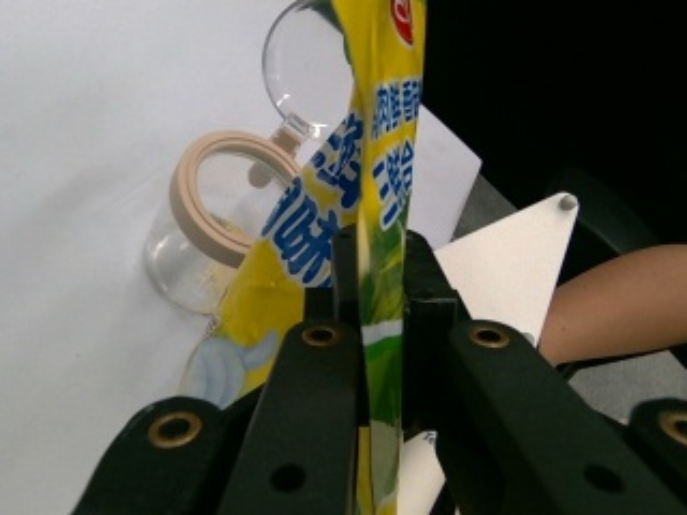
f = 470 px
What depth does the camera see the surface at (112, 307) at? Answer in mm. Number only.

277

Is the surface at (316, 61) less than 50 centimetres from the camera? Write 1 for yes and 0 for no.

1

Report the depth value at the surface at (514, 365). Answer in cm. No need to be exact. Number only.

7

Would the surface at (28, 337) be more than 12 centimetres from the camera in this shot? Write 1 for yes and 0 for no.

1

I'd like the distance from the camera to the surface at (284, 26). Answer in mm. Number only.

235

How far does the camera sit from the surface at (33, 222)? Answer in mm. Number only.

272

